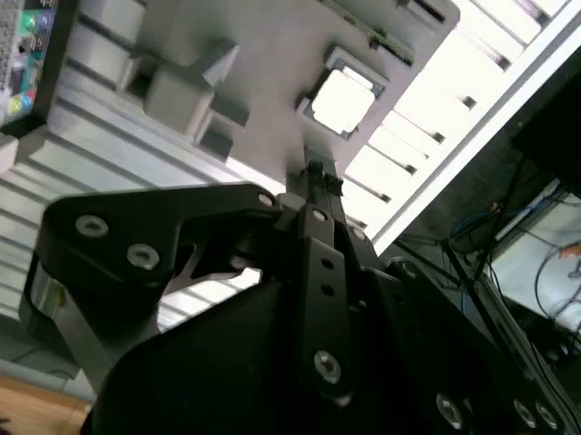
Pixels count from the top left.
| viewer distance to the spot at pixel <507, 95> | 0.32 m |
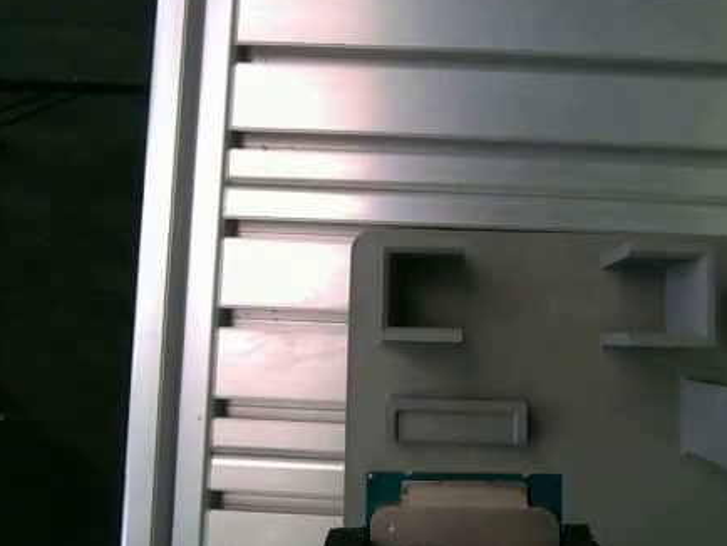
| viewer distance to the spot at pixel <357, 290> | 0.29 m |
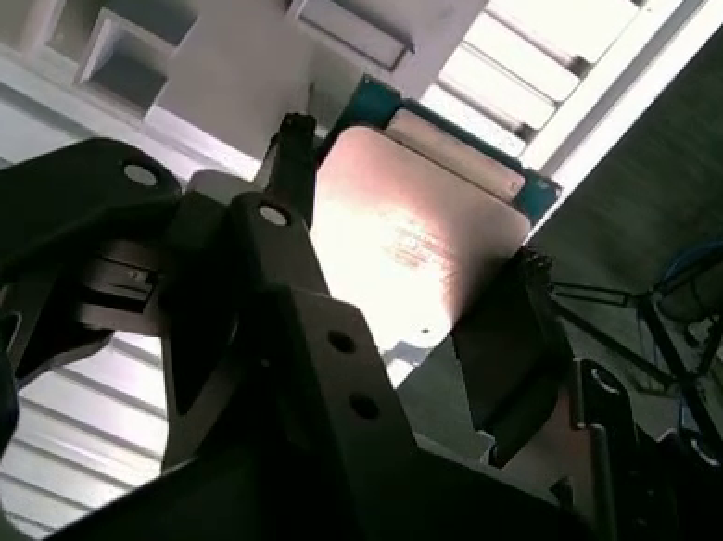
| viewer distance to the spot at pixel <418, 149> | 0.13 m |
